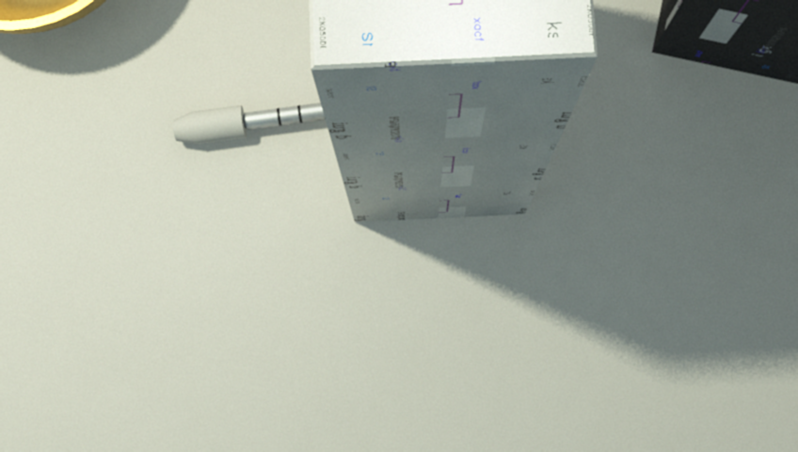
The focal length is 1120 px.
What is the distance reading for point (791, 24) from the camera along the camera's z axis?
1.188 ft

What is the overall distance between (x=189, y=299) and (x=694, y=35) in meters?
0.199

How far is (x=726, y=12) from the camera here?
36.4 centimetres

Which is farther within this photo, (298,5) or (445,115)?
(298,5)

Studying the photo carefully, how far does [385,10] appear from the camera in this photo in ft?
0.788

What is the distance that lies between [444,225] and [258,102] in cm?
8.2

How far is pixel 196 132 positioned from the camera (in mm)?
398

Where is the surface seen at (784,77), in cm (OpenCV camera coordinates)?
(13.9, -5.4, 40.5)

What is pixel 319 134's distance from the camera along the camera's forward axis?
40.8 centimetres

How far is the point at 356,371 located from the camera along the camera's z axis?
0.392 meters

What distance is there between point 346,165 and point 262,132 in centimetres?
9.7

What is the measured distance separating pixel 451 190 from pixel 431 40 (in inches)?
4.85

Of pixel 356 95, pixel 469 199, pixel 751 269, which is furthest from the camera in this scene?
pixel 751 269

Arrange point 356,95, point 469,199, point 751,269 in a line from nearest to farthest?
1. point 356,95
2. point 469,199
3. point 751,269

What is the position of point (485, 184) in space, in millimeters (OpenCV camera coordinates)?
(27, -13, 351)

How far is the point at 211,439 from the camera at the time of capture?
1.273 ft

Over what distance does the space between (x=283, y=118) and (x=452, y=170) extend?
0.092 metres

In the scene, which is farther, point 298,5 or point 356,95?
point 298,5

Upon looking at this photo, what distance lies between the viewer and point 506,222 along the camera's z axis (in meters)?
0.401

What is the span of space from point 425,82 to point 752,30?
0.169 m

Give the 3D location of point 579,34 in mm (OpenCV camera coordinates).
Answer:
(38, -41, 238)

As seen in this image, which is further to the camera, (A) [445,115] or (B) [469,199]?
(B) [469,199]

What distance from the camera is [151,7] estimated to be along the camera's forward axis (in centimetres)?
41.9
